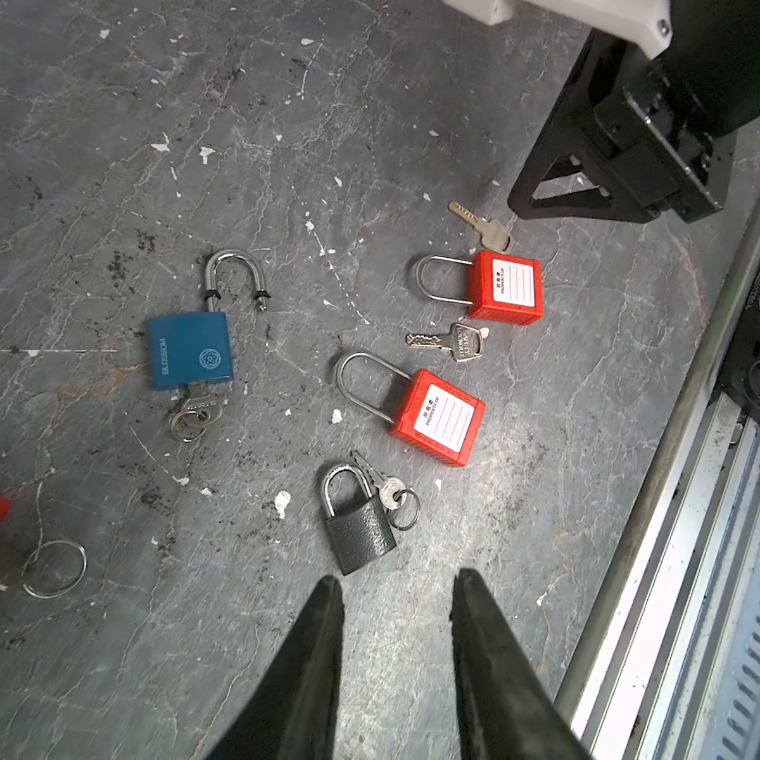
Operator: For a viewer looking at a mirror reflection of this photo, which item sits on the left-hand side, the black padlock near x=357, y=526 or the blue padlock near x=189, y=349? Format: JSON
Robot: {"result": "the black padlock"}
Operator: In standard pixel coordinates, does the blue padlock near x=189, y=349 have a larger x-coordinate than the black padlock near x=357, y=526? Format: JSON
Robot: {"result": "no"}
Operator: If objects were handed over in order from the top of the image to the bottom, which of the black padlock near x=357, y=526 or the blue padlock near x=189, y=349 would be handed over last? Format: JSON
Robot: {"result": "the black padlock"}
